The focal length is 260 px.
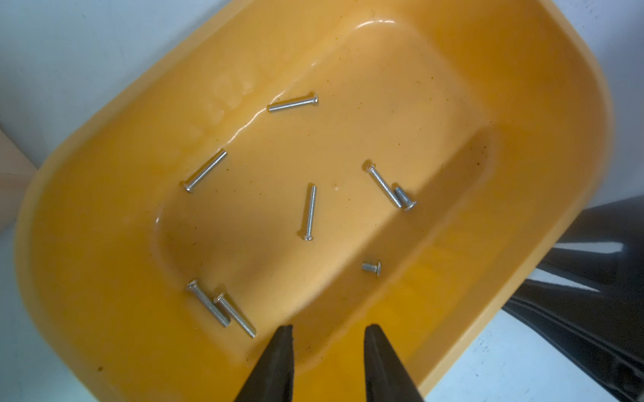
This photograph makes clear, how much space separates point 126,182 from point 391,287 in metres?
0.16

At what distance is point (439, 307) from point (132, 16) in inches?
9.87

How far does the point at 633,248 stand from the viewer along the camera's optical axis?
12.4 cm

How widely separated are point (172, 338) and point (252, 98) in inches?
5.22

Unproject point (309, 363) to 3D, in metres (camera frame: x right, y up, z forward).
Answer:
(-0.007, -0.095, 0.164)

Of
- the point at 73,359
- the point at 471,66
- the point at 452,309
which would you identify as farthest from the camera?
the point at 471,66

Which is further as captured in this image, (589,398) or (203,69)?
(589,398)

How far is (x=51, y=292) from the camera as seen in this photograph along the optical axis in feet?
0.34

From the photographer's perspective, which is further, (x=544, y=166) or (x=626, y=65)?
(x=626, y=65)

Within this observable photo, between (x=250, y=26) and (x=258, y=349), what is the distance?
0.552ft

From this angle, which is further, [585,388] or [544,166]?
[585,388]

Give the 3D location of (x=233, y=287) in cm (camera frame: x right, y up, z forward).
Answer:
(-5.4, -5.0, 16.3)

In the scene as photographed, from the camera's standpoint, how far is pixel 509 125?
172 millimetres

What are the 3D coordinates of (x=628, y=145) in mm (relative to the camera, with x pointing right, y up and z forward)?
(235, 40, 185)

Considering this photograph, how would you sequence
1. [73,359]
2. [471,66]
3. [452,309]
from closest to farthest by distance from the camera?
[73,359]
[452,309]
[471,66]

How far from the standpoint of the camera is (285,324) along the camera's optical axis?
0.540 feet

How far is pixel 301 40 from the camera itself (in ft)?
0.51

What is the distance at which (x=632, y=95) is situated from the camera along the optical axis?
0.19m

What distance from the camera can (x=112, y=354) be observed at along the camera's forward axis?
0.11 m

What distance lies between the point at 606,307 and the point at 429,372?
8.6 centimetres

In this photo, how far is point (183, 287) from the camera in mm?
159

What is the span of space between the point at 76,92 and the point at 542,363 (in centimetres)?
35.4

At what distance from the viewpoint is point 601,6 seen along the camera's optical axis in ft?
0.62
